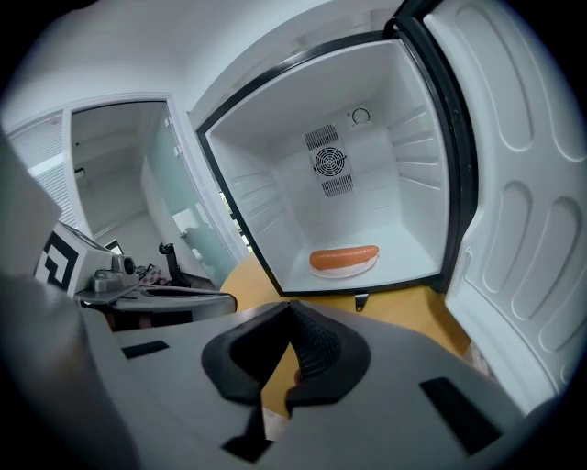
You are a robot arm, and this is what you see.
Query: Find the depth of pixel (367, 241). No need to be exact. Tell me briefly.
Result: From the lens, pixel (367, 241) is about 0.38 metres away.
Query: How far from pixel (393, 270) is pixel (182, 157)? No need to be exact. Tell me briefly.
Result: The direct distance between pixel (182, 157) and pixel (393, 270) works out to 1.58 metres.
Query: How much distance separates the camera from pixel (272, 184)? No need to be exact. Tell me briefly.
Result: The z-distance from the camera to pixel (272, 184) is 0.40 metres.
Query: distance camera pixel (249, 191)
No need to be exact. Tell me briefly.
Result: The range from the camera to pixel (249, 191) is 0.30 metres.
